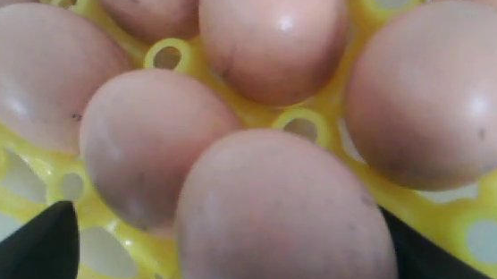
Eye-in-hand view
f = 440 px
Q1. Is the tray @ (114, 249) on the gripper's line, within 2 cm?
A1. No.

